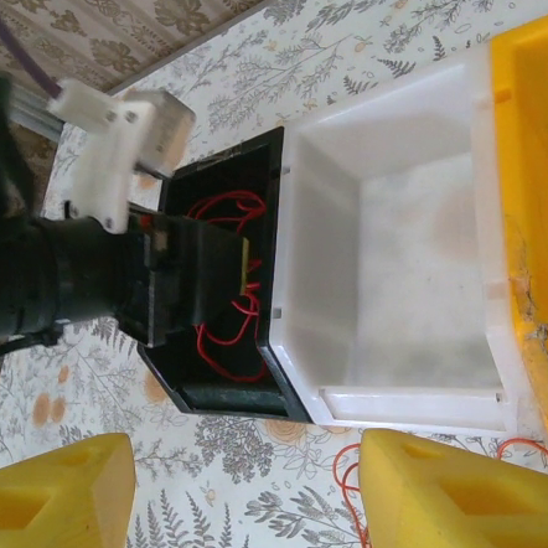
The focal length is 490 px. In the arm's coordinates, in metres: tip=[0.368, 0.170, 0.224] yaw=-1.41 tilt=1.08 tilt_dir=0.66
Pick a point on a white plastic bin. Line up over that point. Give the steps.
White plastic bin: pixel (392, 324)
Where the gripper would land: (530, 475)
Offset right in the image ≈ -0.056 m
Offset up in the image ≈ 0.090 m
Image right, in the arm's axes = (cos(yaw), sin(yaw)) = (cos(-1.41), sin(-1.41)) = (0.160, -0.987)
Image up, in the arm's axes = (-sin(yaw), cos(yaw)) = (0.987, 0.160)
Move = offset right * image right + offset up * image up = -0.056 * (0.160, -0.987) + 0.090 * (0.987, 0.160) = (0.080, 0.070) m
Goal = tip + move = (0.368, 0.170) + (0.080, 0.070) = (0.448, 0.240) m
Length of the move = sqrt(0.080^2 + 0.070^2) = 0.106 m
Lined up to begin with (within 0.02 m)? 0.106 >= 0.02, so no
